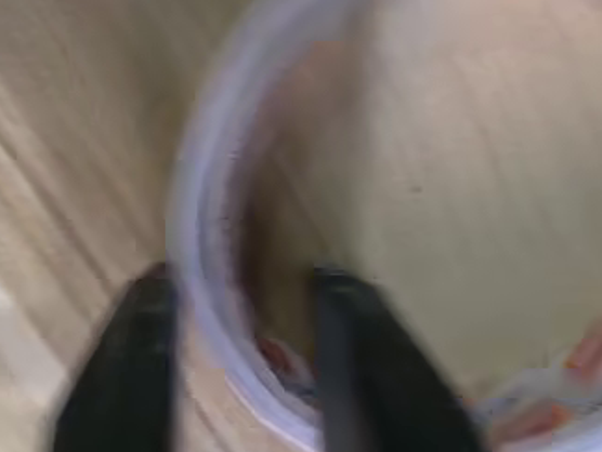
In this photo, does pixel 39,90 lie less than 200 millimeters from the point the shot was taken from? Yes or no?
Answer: yes
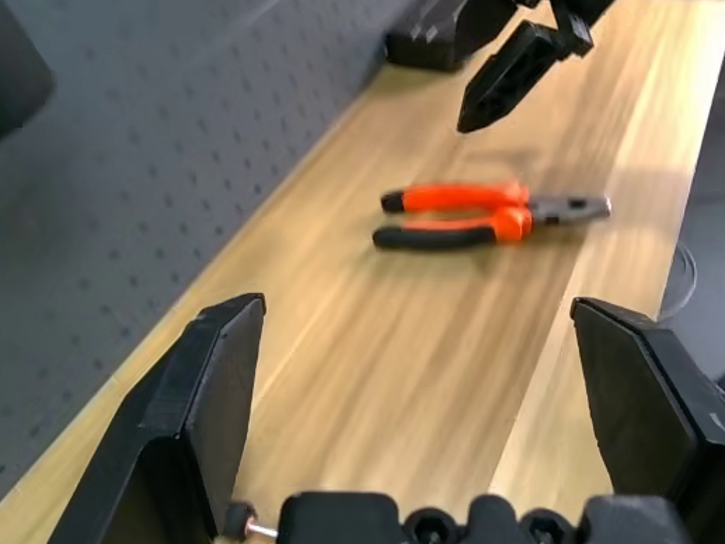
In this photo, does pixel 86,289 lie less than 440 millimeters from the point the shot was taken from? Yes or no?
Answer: yes
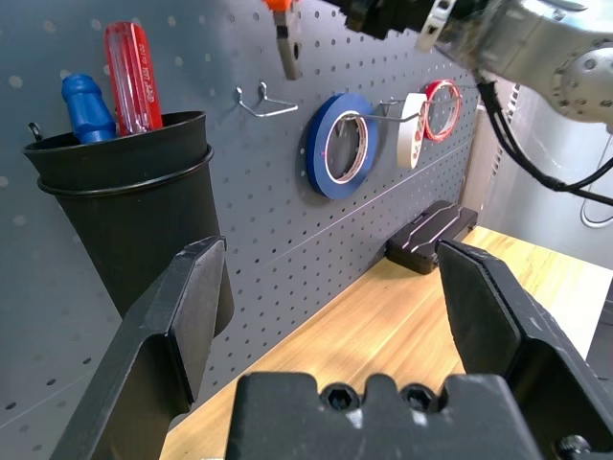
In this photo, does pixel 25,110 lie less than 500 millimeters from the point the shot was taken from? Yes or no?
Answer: yes
